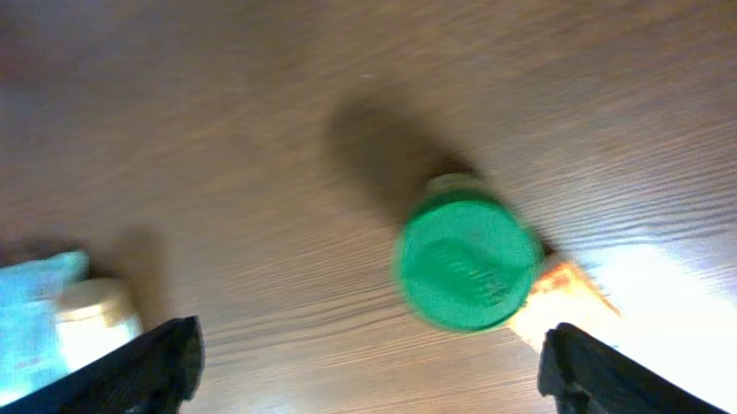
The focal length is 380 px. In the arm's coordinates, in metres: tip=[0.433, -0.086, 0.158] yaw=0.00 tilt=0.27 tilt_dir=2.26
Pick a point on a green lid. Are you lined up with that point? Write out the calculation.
Green lid: pixel (469, 253)
Where the gripper would land: (408, 203)
Offset right in the image ≈ 0.034 m
Offset up in the image ≈ -0.005 m
Image right, in the arm's axes = (cos(yaw), sin(yaw)) = (cos(0.00), sin(0.00)) = (1.000, 0.000)
Image up, in the arm's axes = (-sin(yaw), cos(yaw)) = (0.000, 1.000)
Move = offset right × image right + offset up × image up = 0.034 × (1.000, 0.000) + (-0.005) × (0.000, 1.000) = (0.034, -0.005) m
Target = tip + move = (0.433, -0.086) + (0.034, -0.005) = (0.467, -0.091) m
Distance to move = √(0.034² + (-0.005)²) = 0.034 m
Lined up (within 0.02 m)? 0.034 ≥ 0.02, so no
